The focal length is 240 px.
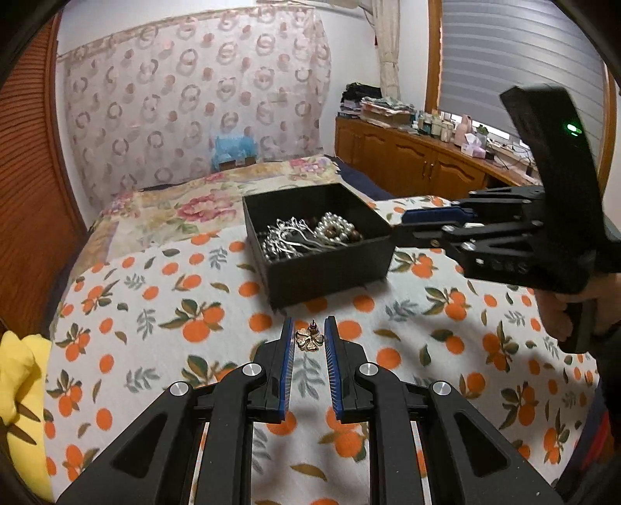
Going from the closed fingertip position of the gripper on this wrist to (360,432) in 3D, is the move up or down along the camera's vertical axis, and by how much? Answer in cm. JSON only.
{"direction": "down", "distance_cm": 8.1}

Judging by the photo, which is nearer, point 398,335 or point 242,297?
point 398,335

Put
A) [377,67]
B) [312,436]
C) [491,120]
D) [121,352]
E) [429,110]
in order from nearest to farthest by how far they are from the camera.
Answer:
[312,436], [121,352], [491,120], [429,110], [377,67]

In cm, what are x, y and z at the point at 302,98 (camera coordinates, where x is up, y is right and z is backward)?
(143.3, -6.6, -170.2)

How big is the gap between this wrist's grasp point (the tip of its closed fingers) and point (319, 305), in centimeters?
8.9

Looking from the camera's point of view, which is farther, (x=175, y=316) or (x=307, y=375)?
(x=175, y=316)

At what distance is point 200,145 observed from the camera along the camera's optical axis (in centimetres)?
164.0

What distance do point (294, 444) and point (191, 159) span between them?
207.8cm

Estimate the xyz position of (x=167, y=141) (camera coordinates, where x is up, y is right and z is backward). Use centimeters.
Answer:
(97.5, -113.9, -147.4)

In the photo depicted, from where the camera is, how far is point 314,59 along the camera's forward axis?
1.499 metres

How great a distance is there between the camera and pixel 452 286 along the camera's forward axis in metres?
0.240

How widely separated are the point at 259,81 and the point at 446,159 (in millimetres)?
1540

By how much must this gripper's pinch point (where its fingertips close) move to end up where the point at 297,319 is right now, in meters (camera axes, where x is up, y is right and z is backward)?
(-0.014, -0.011, -0.076)

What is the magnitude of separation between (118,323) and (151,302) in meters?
0.047

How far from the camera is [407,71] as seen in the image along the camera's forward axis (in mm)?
1432

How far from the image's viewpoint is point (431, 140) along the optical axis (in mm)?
1319

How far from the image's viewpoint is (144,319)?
193 mm

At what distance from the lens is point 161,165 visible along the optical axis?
156.2 centimetres

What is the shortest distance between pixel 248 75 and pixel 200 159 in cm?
81.7

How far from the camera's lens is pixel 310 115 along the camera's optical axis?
182.2 cm

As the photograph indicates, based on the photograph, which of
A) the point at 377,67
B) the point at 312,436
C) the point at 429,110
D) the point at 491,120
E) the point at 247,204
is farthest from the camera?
the point at 377,67

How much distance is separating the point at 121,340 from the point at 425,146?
1.648 meters

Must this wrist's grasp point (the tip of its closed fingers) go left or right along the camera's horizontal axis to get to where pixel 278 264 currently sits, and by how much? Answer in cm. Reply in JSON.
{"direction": "left", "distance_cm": 2.4}

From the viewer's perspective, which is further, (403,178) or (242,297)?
(403,178)

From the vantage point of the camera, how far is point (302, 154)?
2018 millimetres

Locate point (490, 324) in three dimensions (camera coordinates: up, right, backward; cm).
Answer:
(-6.5, 19.4, -19.7)

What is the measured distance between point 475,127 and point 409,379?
1751 millimetres
